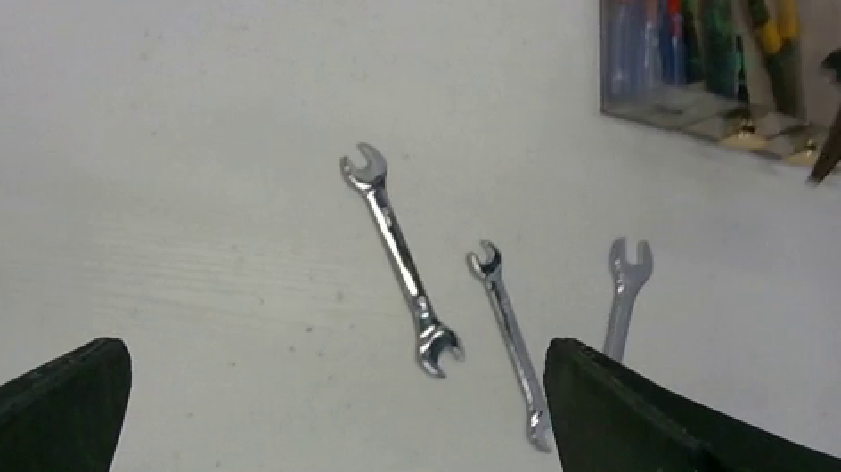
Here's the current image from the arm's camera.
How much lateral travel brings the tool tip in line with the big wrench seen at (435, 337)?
2.0 inches right
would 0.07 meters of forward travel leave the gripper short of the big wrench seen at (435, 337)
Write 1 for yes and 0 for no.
1
